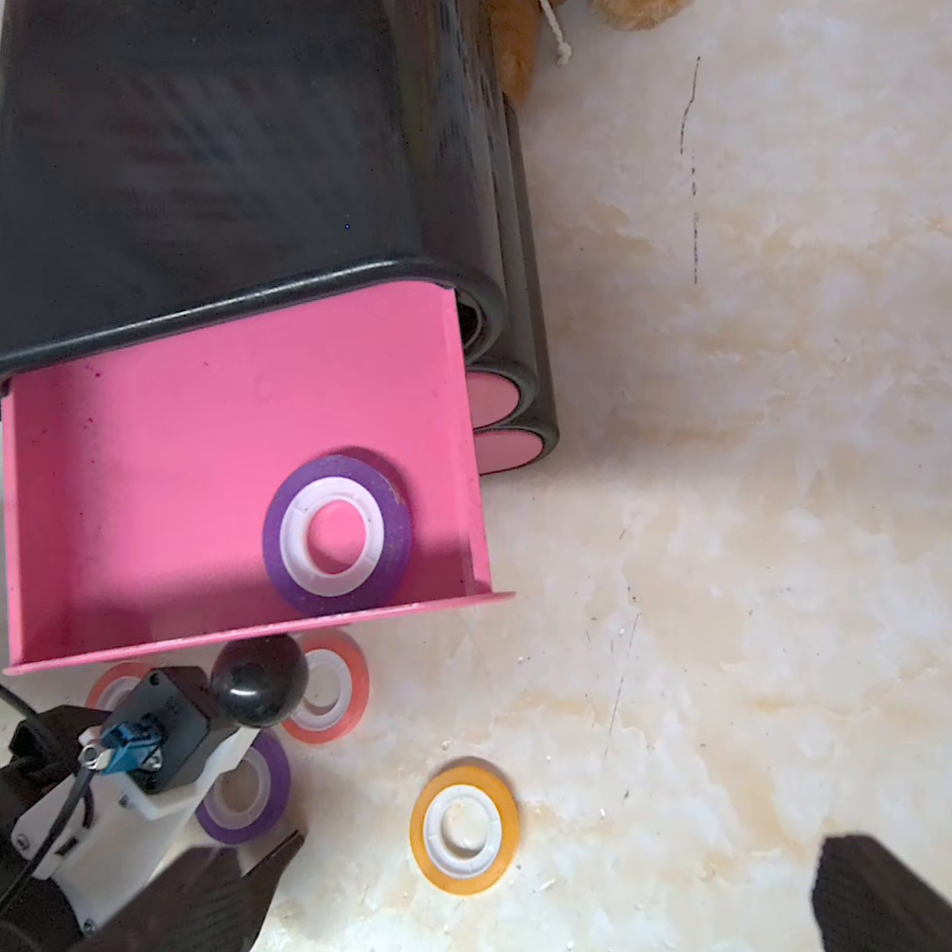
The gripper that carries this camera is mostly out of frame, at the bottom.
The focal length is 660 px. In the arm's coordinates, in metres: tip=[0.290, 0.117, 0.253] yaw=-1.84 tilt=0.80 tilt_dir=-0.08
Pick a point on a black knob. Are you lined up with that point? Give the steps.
Black knob: at (261, 672)
Spot straight below the gripper: (620, 793)
Error right in the image ≈ -0.107 m
Error up in the image ≈ 0.040 m
Image right, in the arm's axes = (cos(yaw), sin(yaw)) = (cos(-1.84), sin(-1.84)) = (-0.266, -0.964)
Image up, in the arm's axes = (-sin(yaw), cos(yaw)) = (0.964, -0.266)
Move = error right × image right + error up × image up = -0.107 × (-0.266, -0.964) + 0.040 × (0.964, -0.266) = (0.067, 0.093) m
New position = tip + move = (0.290, 0.117) + (0.067, 0.093) = (0.357, 0.210) m
Distance to move = √(0.067² + 0.093²) = 0.115 m
Lined up (within 0.02 m)? 0.115 ≥ 0.02, so no
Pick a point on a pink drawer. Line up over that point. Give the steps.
Pink drawer: at (156, 438)
Spot straight below the gripper: (620, 793)
Error right in the image ≈ -0.168 m
Error up in the image ≈ 0.126 m
Image right, in the arm's axes = (cos(yaw), sin(yaw)) = (cos(-1.84), sin(-1.84)) = (-0.266, -0.964)
Image up, in the arm's axes = (-sin(yaw), cos(yaw)) = (0.964, -0.266)
Move = error right × image right + error up × image up = -0.168 × (-0.266, -0.964) + 0.126 × (0.964, -0.266) = (0.166, 0.128) m
New position = tip + move = (0.290, 0.117) + (0.166, 0.128) = (0.456, 0.245) m
Distance to move = √(0.166² + 0.128²) = 0.210 m
Lined up to begin with (within 0.02 m)? 0.210 ≥ 0.02, so no
